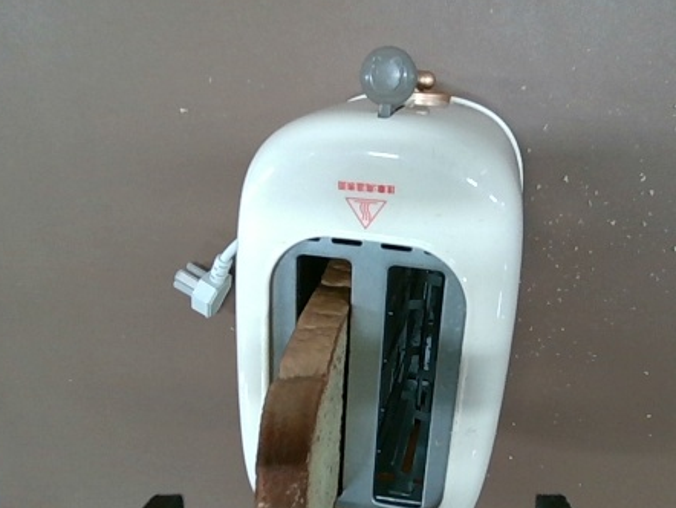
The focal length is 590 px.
Could you estimate how far pixel x=459, y=444 is from the camera in centimetres?
=> about 26.9 centimeters
Could you estimate how far the white toaster near x=387, y=305 is from the camera in centimetres?
=> about 26.6 centimeters
Could you estimate how far pixel x=155, y=430 is from the camera in centimetres?
=> about 52.3 centimeters
Could you estimate how far pixel x=539, y=407 is from the camera in centimetres?
=> about 42.8 centimeters
